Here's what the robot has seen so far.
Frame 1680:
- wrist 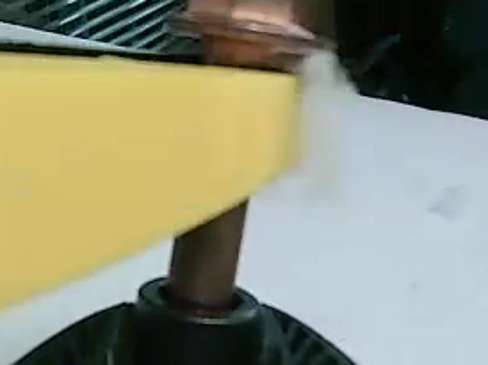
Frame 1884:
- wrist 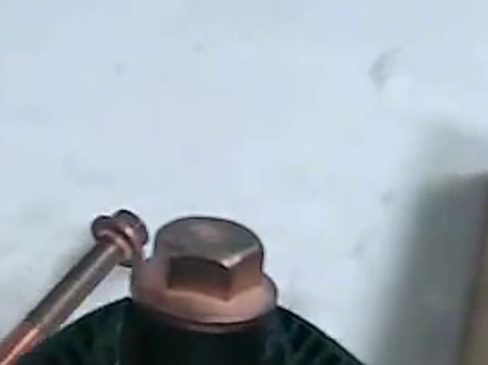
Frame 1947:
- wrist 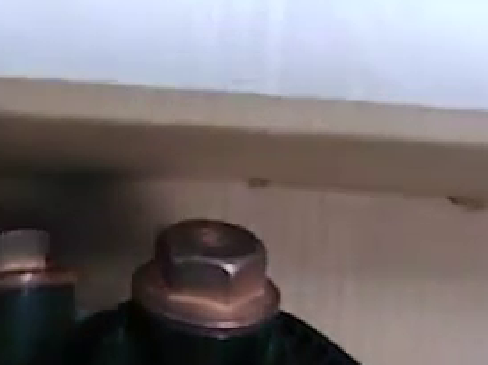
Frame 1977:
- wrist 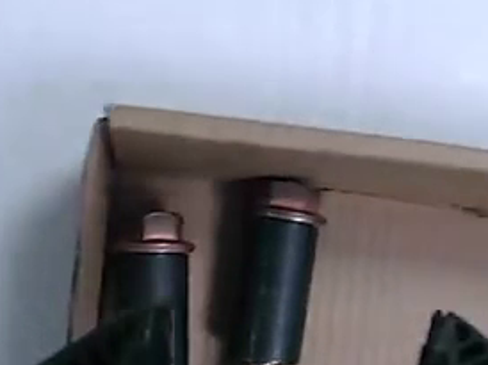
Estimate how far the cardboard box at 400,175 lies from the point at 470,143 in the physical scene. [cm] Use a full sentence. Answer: As the crow flies, the point at 470,143 to the cardboard box at 400,175 is 5.0 cm.
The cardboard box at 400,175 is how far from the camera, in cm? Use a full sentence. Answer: The cardboard box at 400,175 lies at roughly 17.4 cm from the camera.
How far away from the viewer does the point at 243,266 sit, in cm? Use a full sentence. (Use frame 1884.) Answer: The point at 243,266 appears at a camera distance of 11.4 cm.
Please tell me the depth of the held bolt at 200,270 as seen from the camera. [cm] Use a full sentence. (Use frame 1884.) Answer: From the lens, the held bolt at 200,270 is about 11.2 cm away.
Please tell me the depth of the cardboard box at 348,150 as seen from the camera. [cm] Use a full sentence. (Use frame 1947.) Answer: The camera is separated from the cardboard box at 348,150 by 12.3 cm.
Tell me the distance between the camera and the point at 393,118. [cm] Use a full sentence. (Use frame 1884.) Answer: Looking through the camera, the point at 393,118 is about 35.0 cm away.
